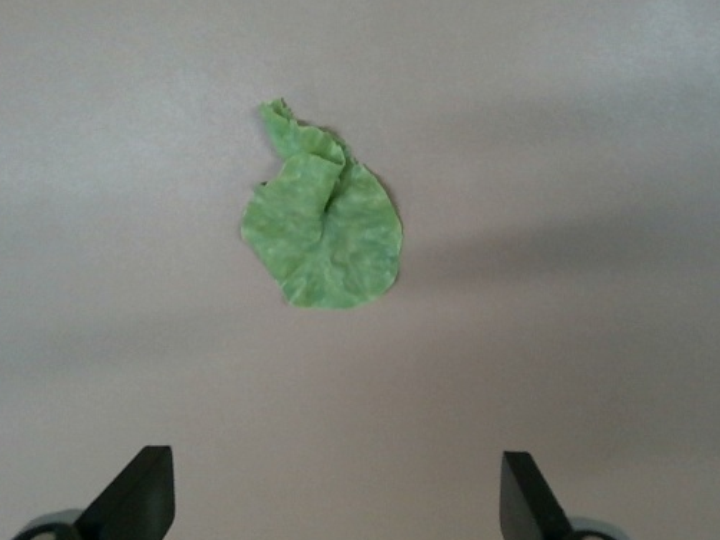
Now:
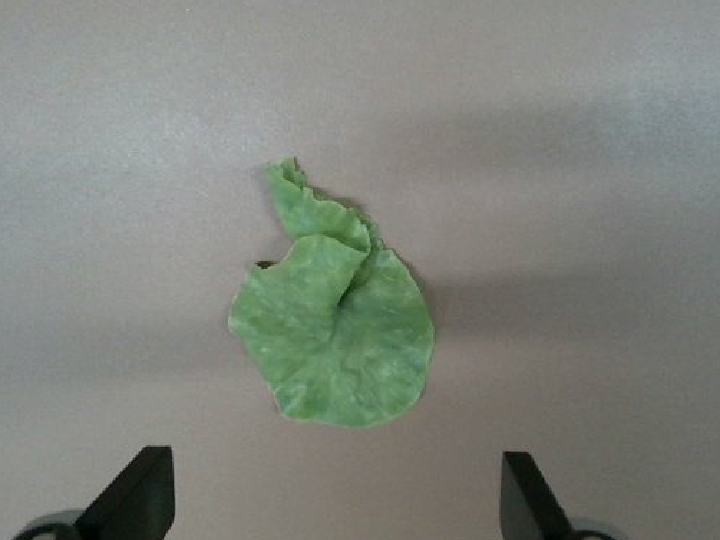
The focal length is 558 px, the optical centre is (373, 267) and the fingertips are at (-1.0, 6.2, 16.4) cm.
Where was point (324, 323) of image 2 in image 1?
[315, 225]
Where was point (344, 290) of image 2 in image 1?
[328, 198]
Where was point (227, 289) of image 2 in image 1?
[238, 206]
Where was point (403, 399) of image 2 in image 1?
[382, 283]
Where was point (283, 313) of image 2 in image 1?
[283, 221]
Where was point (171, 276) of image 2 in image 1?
[194, 199]
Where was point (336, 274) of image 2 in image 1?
[320, 184]
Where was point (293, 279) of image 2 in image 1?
[287, 190]
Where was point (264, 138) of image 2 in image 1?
[257, 85]
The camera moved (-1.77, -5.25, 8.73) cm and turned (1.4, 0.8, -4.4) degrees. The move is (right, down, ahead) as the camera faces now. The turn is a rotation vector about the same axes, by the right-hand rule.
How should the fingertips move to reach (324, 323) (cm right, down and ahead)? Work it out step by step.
Match in image 1: (315, 225)
Lens distortion: small
Corrected for the turn = (315, 225) rotated by (-1.4, -0.8, 4.4) degrees = (310, 234)
Shift in y = 234 - 323 = -89 px
Pixels from centre = 234 - 267 = -33 px
Depth = (focal length * move down - pixels from centre * move ahead) / shift = (558 * (-5.25) - (-33) * 8.73) / (-89) = (-2929.5 - (-288.09)) / (-89) = -2641.41 / (-89) = 29.7 cm
Right of the camera = (x - centre x) * depth / focal length = (324 - 373) * 29.7 / 558 = -2.6 cm
Down from the camera = (y - centre y) * depth / focal length = (323 - 267) * 29.7 / 558 = 3.0 cm
From the fingertips = (right, down, depth) - fingertips = (-2.6, 3.0, 29.7) - (-1.0, 6.2, 16.4) = (-1.6, -3.2, 13.3) cm
Between the fingers? no
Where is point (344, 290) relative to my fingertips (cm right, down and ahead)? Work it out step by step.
Match in image 1: (328, 198)
Lens distortion: small
Corrected for the turn = (328, 198) rotated by (-1.4, -0.8, 4.4) degrees = (325, 208)
Shift in y = 208 - 290 = -82 px
Pixels from centre = 208 - 267 = -59 px
Depth = (focal length * move down - pixels from centre * move ahead) / shift = (558 * (-5.25) - (-59) * 8.73) / (-82) = (-2929.5 - (-515.07)) / (-82) = -2414.43 / (-82) = 29.4 cm
Right of the camera = (x - centre x) * depth / focal length = (344 - 373) * 29.4 / 558 = -1.5 cm
Down from the camera = (y - centre y) * depth / focal length = (290 - 267) * 29.4 / 558 = 1.2 cm
From the fingertips = (right, down, depth) - fingertips = (-1.5, 1.2, 29.4) - (-1.0, 6.2, 16.4) = (-0.5, -5.0, 13.0) cm
Between the fingers? no
